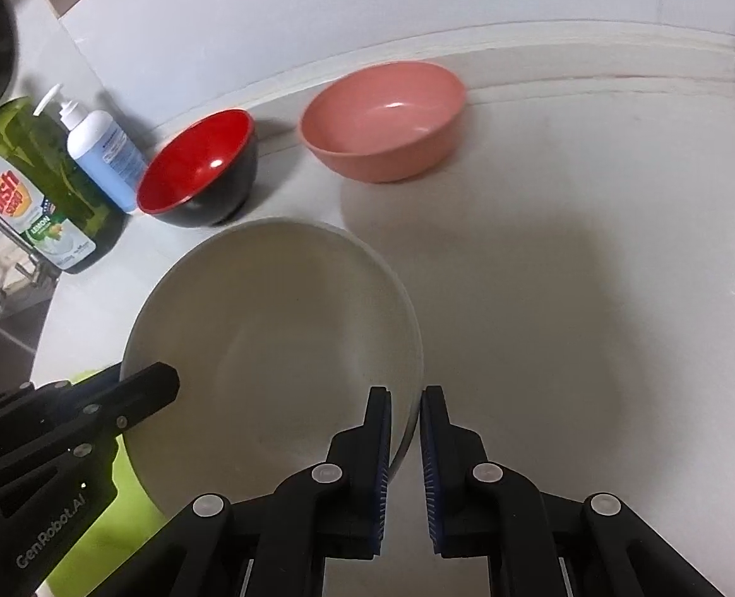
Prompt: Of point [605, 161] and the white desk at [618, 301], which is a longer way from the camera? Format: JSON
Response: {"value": "point [605, 161]"}

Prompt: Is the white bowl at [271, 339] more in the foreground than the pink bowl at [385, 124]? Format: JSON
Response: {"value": true}

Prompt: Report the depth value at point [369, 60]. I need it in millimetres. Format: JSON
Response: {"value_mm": 316}

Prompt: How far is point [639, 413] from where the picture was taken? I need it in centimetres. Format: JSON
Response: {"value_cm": 16.4}

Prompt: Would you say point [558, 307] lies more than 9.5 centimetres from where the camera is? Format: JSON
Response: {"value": true}

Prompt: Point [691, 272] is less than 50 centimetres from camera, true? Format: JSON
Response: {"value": true}

